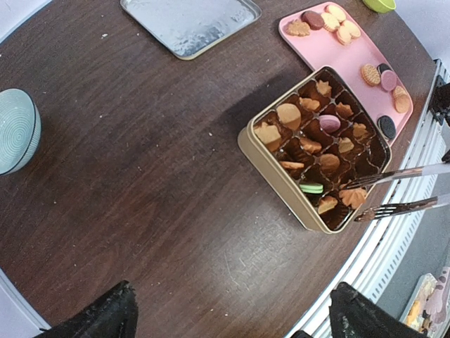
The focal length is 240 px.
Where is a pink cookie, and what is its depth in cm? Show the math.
Location: (330, 123)
Edge pixels: (325, 114), (334, 131)
Apparent span = √((334 − 325)² + (131 − 114)²) = 19 px
Real span ≈ 2.6 cm
Depth = focal length × real span ÷ apparent span = 240 × 2.6 ÷ 19 = 32.8 cm
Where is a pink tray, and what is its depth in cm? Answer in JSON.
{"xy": [320, 49], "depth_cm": 37.5}
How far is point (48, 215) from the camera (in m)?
0.248
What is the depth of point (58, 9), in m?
0.274
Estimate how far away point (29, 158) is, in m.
0.216
